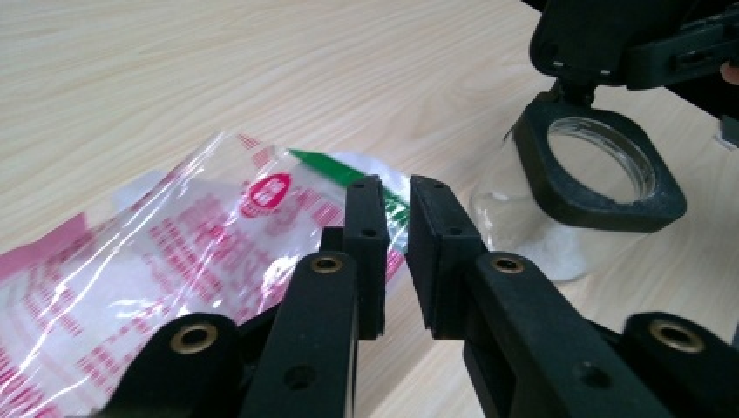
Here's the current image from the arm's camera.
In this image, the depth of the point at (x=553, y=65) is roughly 21.2 cm.
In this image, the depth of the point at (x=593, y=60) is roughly 20.7 cm.
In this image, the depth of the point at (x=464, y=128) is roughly 31.0 cm.
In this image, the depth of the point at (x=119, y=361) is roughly 14.5 cm.
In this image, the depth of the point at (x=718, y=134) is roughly 37.3 cm.
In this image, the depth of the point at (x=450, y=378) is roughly 19.7 cm.
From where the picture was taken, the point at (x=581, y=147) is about 19.6 cm away.
